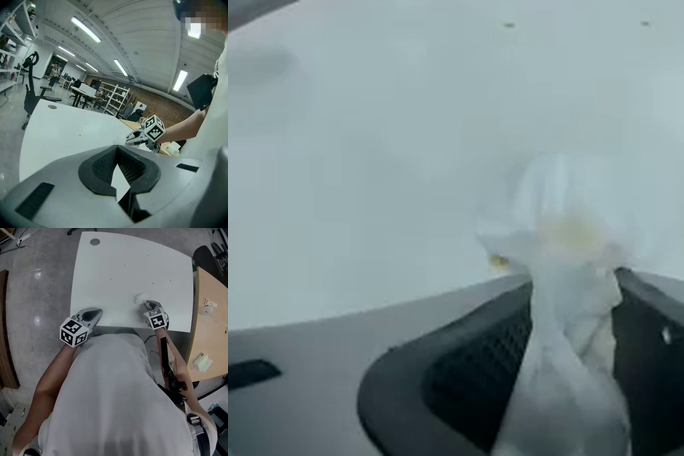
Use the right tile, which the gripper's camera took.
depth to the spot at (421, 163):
19 cm.
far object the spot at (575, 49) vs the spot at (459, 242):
The spot at (575, 49).
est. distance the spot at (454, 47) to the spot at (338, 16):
14 cm.
